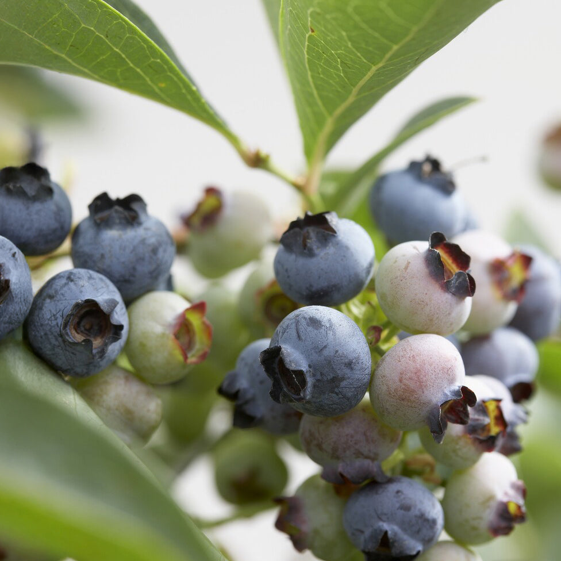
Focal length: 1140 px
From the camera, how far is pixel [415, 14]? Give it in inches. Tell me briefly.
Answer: That's 5.8 in.
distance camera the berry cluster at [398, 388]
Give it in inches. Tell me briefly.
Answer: It's roughly 5.9 in from the lens.
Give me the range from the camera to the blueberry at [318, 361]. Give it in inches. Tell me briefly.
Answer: 5.7 in from the camera.
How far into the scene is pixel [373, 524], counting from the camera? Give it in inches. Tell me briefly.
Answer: It's roughly 6.1 in from the lens.
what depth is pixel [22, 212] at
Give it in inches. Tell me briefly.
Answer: It's roughly 6.2 in from the lens.
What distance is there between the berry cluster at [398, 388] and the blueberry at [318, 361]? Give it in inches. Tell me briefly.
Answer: About 0.5 in apart.
